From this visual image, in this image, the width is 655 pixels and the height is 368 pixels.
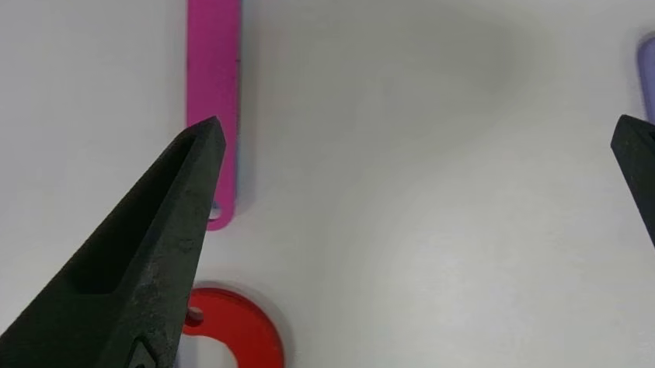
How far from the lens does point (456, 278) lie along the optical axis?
0.23m

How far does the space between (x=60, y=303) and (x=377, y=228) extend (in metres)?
0.16

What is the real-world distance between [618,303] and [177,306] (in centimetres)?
20.7

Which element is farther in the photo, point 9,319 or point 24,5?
point 9,319

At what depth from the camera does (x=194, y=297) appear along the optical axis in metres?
0.23

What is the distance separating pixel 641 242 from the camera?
8.44 inches

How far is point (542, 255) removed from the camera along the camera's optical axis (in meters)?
0.22

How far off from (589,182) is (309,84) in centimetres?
13.1

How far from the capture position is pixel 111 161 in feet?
0.75

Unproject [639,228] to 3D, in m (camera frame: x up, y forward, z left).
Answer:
(-0.021, 0.213, -0.141)

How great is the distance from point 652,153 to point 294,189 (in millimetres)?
151

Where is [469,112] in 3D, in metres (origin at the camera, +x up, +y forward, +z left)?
(0.031, 0.210, -0.062)

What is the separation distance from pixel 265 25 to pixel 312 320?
13.3 centimetres

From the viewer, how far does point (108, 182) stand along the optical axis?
232 millimetres

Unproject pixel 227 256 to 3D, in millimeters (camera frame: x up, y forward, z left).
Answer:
(-32, 233, 44)

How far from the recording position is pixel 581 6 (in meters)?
0.20

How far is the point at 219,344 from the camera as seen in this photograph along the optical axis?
0.24 m

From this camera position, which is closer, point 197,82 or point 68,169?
point 197,82

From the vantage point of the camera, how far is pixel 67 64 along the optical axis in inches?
8.77

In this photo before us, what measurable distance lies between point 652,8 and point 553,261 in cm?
11.8
